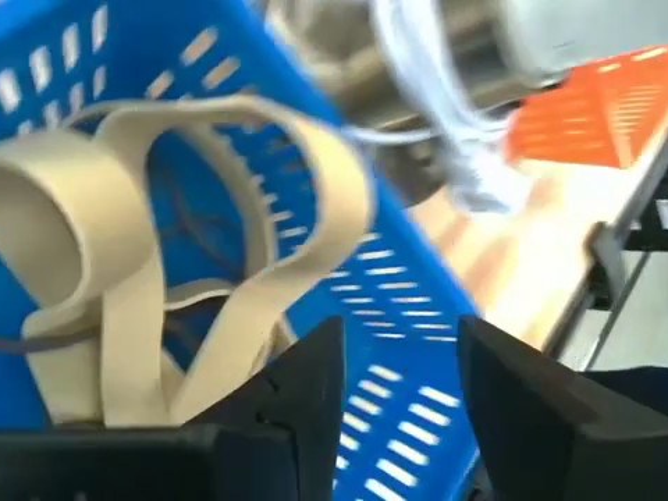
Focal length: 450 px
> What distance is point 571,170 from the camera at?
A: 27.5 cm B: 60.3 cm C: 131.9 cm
A
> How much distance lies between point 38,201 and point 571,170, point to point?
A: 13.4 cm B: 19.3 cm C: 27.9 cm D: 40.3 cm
C
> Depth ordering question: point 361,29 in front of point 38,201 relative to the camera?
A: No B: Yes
A
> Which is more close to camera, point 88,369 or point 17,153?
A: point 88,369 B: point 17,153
B
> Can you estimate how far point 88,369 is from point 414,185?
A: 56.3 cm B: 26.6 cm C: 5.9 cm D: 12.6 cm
D
